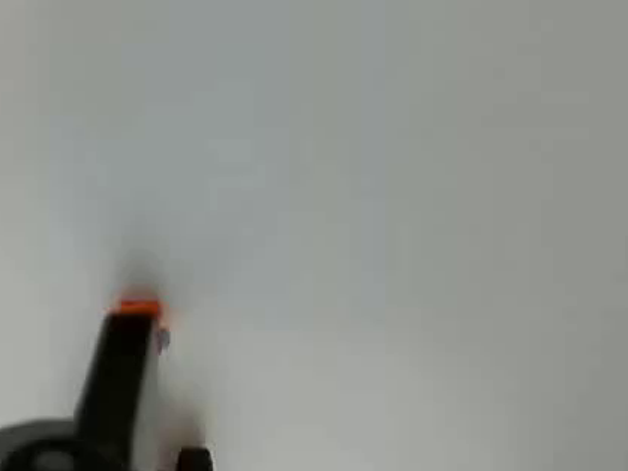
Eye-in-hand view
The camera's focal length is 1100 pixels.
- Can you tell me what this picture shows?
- It shows a blurry, plain pale grey surface with a dark gripper-like part with an orange tip reaching in from the lower left.
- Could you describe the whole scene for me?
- Most of the view is a blank, light grey surface with soft shading and no clear details. In the lower left corner there is a black part with an orange end, probably belonging to the gripper, and a faint shadow lies around it.
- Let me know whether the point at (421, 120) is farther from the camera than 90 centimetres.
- No.
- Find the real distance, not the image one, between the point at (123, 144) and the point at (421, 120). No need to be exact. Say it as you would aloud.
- Eleven centimetres.
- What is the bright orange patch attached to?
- It is at the end of the black part in the lower left.
